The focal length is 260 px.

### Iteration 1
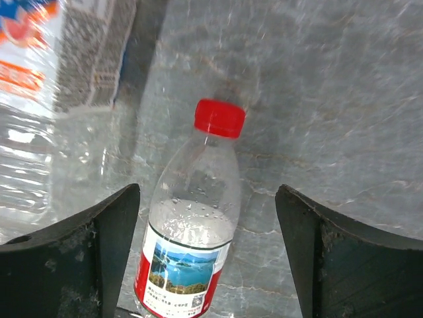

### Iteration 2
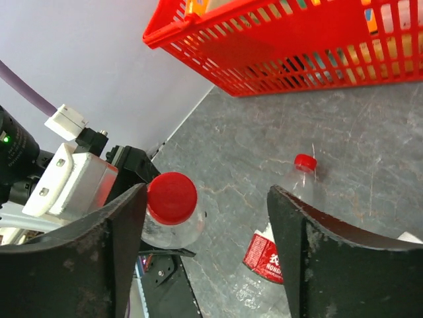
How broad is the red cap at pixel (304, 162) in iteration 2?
3.3 cm
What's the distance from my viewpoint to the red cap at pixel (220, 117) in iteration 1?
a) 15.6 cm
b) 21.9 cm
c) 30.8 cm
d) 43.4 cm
a
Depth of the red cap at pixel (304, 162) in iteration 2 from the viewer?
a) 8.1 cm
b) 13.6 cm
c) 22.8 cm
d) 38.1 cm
d
